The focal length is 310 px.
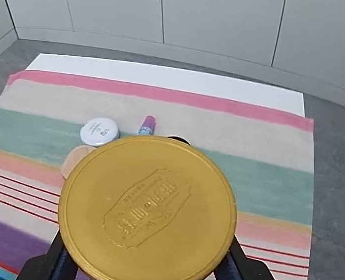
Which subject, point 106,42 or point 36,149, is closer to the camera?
point 36,149

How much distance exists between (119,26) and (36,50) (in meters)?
0.504

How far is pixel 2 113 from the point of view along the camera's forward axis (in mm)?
491

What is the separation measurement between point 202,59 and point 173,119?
2.931 ft

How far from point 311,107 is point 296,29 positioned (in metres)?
0.329

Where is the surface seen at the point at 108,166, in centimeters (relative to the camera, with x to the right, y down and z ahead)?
(-2.1, 0.9, 10.0)

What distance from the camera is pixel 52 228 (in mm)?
354

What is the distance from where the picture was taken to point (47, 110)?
0.493 m

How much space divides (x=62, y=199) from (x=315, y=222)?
93.9cm

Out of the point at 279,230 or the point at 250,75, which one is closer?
the point at 279,230

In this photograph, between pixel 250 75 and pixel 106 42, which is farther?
pixel 106 42

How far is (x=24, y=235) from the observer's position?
1.128 feet

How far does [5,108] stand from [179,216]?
1.700 feet

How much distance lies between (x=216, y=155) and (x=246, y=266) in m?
0.347

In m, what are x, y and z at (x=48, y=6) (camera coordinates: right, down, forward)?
(-0.602, -0.674, 1.338)

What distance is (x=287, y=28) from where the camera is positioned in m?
1.053

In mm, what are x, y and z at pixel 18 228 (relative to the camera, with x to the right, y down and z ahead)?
(-197, 114, 350)

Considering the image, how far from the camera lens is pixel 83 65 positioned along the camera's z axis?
1.892 ft

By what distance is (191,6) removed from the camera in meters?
1.128

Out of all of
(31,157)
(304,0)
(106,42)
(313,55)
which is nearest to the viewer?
(31,157)

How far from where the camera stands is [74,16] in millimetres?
1343

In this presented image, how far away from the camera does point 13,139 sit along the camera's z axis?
0.450 m

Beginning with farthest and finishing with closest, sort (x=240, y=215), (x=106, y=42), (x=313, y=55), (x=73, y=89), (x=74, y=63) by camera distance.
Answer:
(x=106, y=42) → (x=313, y=55) → (x=74, y=63) → (x=73, y=89) → (x=240, y=215)
